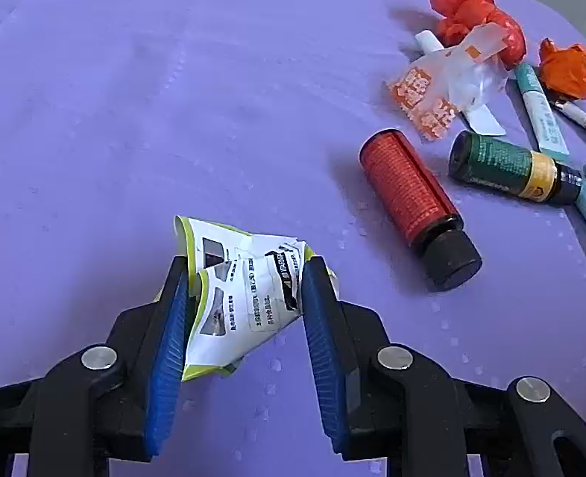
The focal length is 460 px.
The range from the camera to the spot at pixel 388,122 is 237 mm.
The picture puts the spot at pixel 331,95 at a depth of 244 mm.
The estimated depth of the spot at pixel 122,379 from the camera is 76 mm.
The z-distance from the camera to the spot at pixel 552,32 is 370 mm.
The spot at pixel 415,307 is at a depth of 169 mm.
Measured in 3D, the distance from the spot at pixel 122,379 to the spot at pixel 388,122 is 199 mm.
